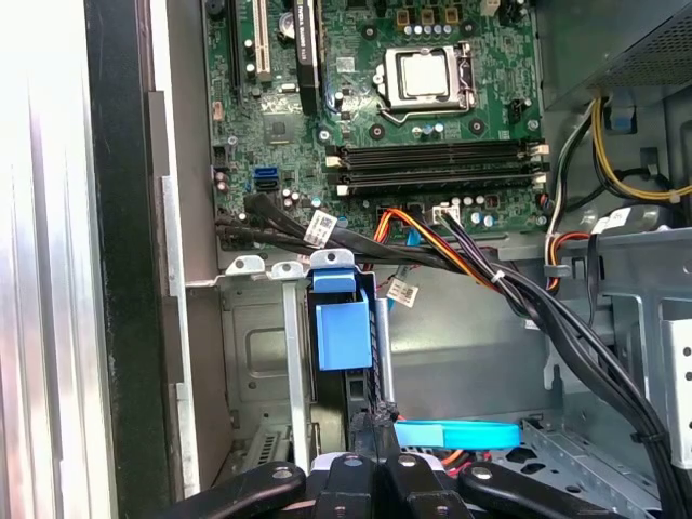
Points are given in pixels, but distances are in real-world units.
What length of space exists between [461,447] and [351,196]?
192 millimetres

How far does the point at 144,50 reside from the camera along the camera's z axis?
0.154 m

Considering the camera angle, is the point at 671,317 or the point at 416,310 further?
the point at 416,310

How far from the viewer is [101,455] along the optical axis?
12.52 inches

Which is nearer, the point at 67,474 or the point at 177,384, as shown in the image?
the point at 177,384

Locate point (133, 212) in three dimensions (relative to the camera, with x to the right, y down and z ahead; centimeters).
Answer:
(-7.5, -1.8, 15.0)

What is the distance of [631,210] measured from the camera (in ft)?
0.806

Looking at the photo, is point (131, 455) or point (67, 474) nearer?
point (131, 455)

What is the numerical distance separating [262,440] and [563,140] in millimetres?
320

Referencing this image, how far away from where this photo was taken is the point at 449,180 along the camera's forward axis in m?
0.300

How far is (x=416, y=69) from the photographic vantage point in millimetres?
313

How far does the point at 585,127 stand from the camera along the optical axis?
31.3 centimetres

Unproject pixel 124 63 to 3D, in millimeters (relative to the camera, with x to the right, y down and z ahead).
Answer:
(-79, -71, 150)

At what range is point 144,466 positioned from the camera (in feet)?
0.489

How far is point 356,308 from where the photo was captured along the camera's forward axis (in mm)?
171

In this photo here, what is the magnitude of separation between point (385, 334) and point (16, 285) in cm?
29.6

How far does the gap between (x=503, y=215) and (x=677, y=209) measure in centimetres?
10.8
